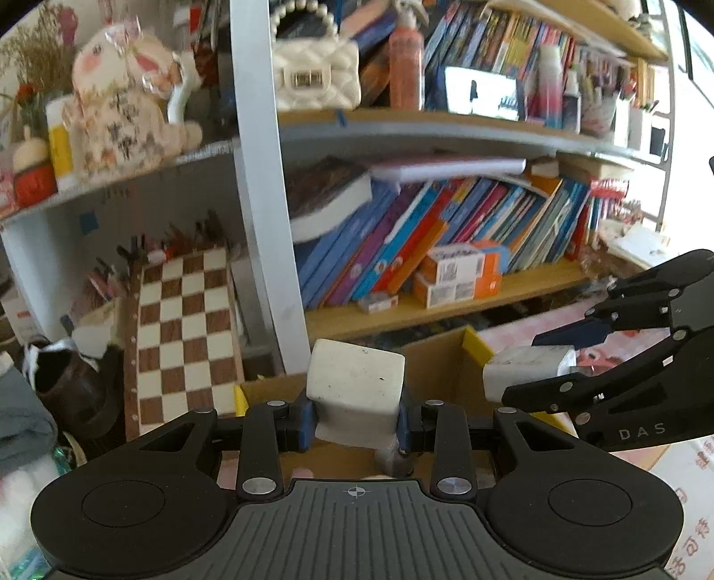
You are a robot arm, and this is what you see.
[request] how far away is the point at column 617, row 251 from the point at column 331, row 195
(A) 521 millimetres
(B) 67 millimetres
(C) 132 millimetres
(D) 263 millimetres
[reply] (A)
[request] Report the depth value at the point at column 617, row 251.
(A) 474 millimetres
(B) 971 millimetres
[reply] (A)
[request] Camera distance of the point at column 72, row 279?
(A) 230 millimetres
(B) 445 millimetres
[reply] (B)
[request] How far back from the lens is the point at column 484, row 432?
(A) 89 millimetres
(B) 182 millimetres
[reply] (A)
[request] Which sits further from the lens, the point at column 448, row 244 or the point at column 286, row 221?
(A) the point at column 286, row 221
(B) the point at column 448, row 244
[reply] (B)
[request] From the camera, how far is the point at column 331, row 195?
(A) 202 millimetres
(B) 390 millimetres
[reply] (B)
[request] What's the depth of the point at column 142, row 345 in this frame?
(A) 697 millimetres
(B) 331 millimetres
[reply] (B)
